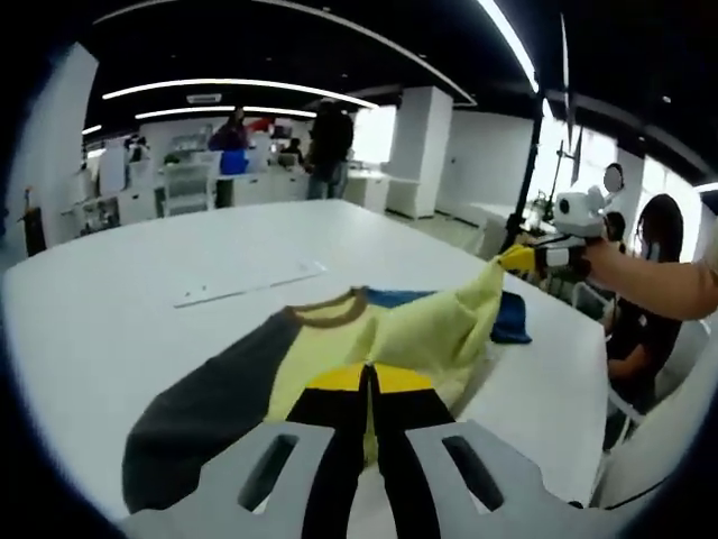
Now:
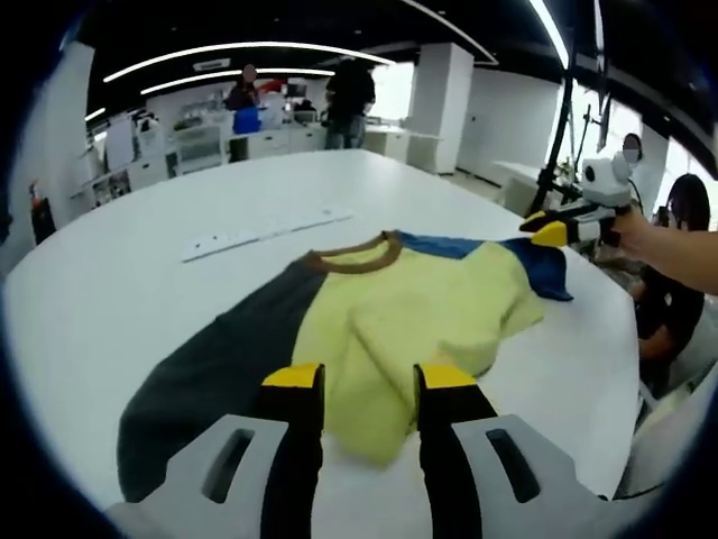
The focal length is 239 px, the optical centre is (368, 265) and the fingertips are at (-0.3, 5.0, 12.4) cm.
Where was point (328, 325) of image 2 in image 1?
[301, 371]
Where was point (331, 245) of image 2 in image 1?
[305, 301]
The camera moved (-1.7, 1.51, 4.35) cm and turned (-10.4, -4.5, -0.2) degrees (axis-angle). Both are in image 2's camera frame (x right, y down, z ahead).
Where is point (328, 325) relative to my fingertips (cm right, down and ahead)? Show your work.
In image 1: (301, 371)
Lens distortion: small
Corrected for the turn = (301, 371) rotated by (10.4, 4.5, 0.2) degrees = (324, 321)
Parallax in x = 324 − 328 = -4 px, too small to triangulate
Depth ≈ 21.5 cm
Right of the camera = (x − centre x) × depth ÷ focal length = (328 − 368) × 21.5 ÷ 239 = -3.6 cm
Down from the camera = (y − centre y) × depth ÷ focal length = (325 − 265) × 21.5 ÷ 239 = 5.4 cm
Offset = (right, down, depth) − fingertips = (-3.6, 5.4, 21.5) − (-0.3, 5.0, 12.4) = (-3.3, 0.4, 9.1) cm
If I closed now, would that point be between the fingertips? no
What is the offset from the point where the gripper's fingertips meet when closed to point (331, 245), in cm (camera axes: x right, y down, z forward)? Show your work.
In image 1: (305, 301)
Lens distortion: too large to triangulate
Depth ≈ 32.9 cm
Right of the camera = (x − centre x) × depth ÷ focal length = (331 − 368) × 32.9 ÷ 239 = -5.1 cm
Down from the camera = (y − centre y) × depth ÷ focal length = (245 − 265) × 32.9 ÷ 239 = -2.8 cm
Offset = (right, down, depth) − fingertips = (-5.1, -2.8, 32.9) − (-0.3, 5.0, 12.4) = (-4.8, -7.8, 20.5) cm
If I closed now, would that point be between the fingertips? no
